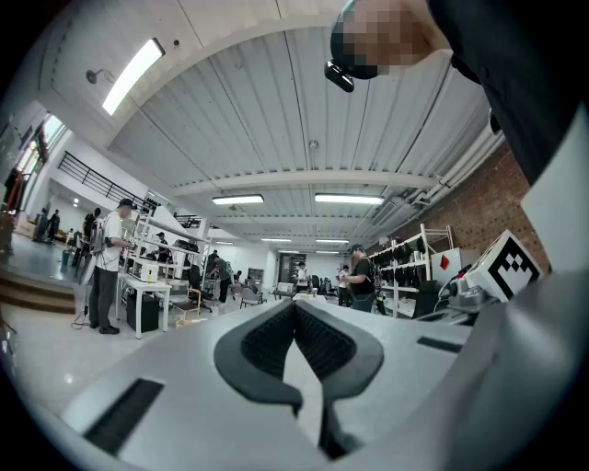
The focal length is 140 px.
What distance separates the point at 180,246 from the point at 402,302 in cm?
495.8

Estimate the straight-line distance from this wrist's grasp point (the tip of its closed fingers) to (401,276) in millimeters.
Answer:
2927

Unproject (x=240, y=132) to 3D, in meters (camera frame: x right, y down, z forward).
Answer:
(-0.706, -1.343, 1.530)

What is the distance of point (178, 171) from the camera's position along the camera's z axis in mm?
2175

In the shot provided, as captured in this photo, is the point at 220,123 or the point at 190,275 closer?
the point at 220,123

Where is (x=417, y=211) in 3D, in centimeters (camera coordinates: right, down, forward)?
(269.6, -50.9, 243.6)

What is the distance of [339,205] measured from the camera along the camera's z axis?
10.503 feet

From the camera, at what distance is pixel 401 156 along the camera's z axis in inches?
62.82

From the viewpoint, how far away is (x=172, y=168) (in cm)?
207.0

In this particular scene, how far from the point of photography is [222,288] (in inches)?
149.68

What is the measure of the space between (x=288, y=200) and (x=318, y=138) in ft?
5.56

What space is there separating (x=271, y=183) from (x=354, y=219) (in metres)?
2.57

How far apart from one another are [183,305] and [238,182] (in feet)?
8.00

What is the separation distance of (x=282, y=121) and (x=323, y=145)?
62.8cm

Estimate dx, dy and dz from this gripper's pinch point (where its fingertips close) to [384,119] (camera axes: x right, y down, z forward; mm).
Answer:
(1022, -1375, 1037)

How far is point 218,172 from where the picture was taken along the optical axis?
2.29 m

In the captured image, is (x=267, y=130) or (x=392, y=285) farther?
(x=392, y=285)

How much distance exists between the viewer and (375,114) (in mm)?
1128

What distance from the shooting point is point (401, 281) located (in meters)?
2.16

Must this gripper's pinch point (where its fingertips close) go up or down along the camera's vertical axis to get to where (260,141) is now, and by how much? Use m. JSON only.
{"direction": "up", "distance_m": 1.334}

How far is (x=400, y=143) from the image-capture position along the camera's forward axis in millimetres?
1401

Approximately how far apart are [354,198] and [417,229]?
1.88 meters

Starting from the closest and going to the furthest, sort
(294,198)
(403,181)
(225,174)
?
1. (403,181)
2. (225,174)
3. (294,198)

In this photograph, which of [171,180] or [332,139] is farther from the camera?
[171,180]

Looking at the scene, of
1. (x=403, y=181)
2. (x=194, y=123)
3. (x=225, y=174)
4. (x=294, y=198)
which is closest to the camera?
(x=194, y=123)

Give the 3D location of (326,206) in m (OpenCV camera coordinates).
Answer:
(0.783, -0.680, 3.304)

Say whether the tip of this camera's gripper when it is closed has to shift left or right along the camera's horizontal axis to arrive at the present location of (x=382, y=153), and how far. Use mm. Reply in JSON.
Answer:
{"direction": "right", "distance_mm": 1255}
